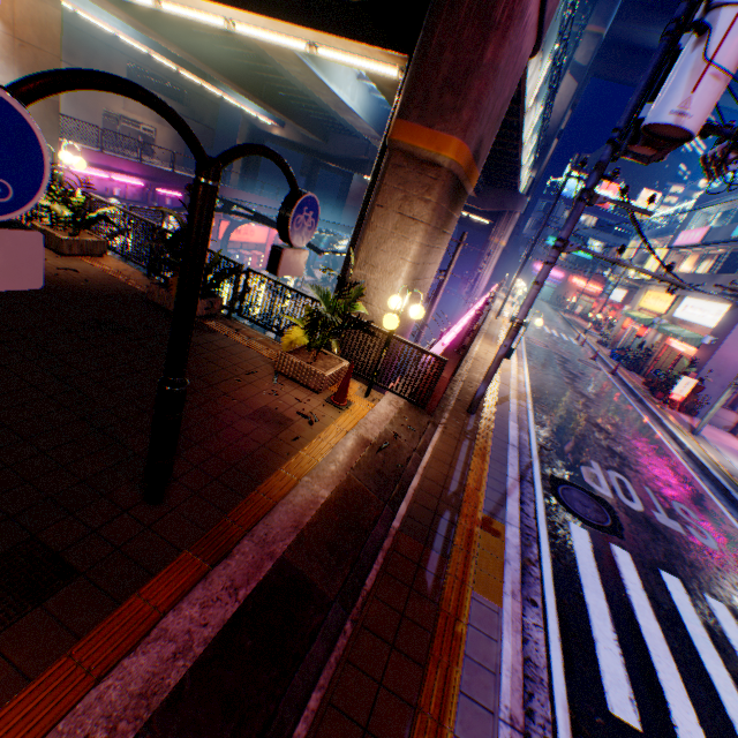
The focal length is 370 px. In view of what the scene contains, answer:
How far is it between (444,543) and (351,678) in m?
2.10

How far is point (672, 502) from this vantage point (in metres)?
8.94

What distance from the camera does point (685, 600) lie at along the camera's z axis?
19.1 feet

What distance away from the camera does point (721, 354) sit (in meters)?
17.2

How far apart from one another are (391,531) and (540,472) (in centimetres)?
471

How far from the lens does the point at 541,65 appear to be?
1445cm

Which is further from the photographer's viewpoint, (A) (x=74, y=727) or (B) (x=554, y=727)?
(B) (x=554, y=727)

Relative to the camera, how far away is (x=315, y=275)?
4462 centimetres

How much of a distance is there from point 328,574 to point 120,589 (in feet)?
5.87

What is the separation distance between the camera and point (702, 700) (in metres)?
4.32

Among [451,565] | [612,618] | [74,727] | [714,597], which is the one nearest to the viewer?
[74,727]

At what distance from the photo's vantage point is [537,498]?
275 inches

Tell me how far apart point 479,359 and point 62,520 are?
12632 millimetres

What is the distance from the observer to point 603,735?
142 inches

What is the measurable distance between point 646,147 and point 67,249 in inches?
476

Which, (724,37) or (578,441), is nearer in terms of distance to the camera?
(724,37)

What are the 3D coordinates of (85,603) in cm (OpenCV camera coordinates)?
(-213, 176, 277)

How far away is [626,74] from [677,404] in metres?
39.4

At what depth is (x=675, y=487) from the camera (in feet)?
32.2

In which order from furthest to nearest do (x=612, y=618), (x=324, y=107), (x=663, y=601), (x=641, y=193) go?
(x=641, y=193)
(x=324, y=107)
(x=663, y=601)
(x=612, y=618)

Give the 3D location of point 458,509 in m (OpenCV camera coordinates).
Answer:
(1.35, 2.11, 5.56)

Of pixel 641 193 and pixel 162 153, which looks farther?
pixel 641 193

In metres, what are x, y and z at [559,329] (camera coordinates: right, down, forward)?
(17.65, -3.68, 34.12)
